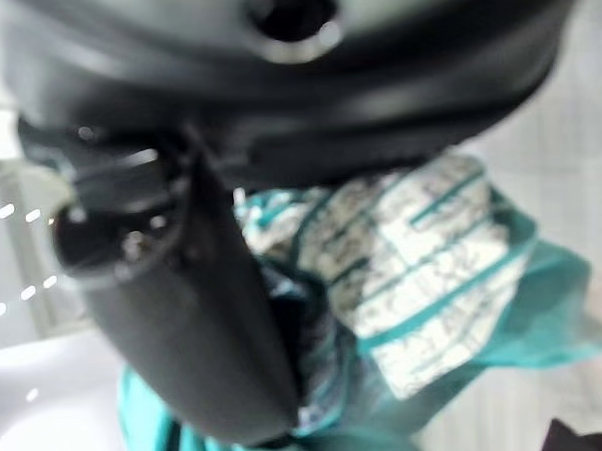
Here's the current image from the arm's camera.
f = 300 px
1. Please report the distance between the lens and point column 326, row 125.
about 6.3 centimetres
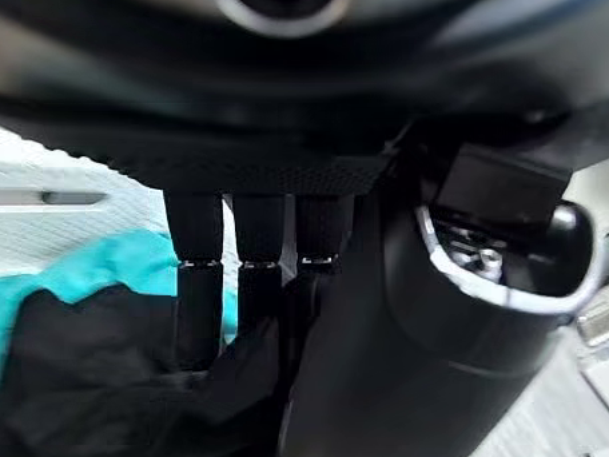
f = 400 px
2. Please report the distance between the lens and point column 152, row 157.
about 7.6 centimetres
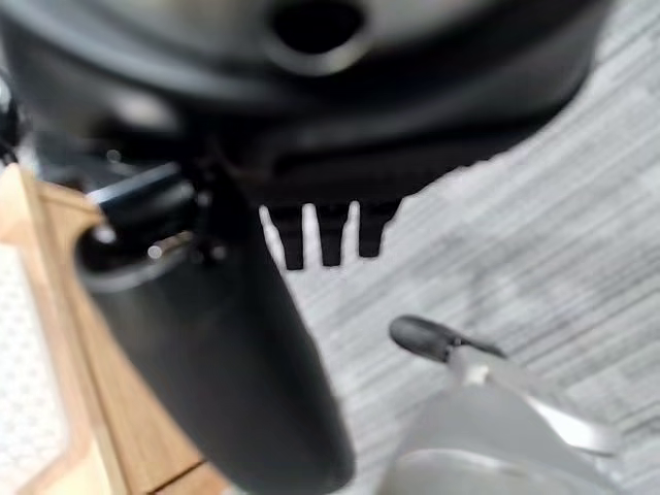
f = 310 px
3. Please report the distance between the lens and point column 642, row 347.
about 48.6 centimetres
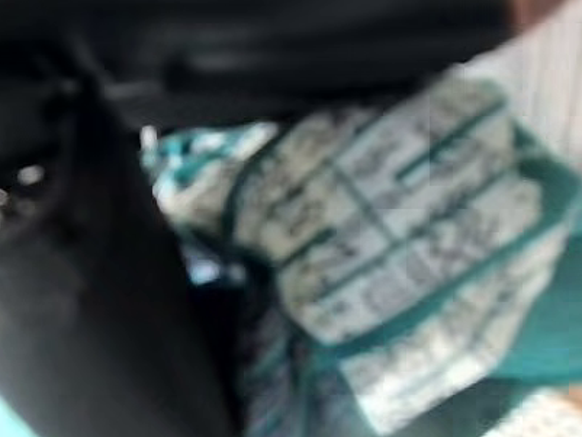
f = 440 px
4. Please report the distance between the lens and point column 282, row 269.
about 8.4 centimetres
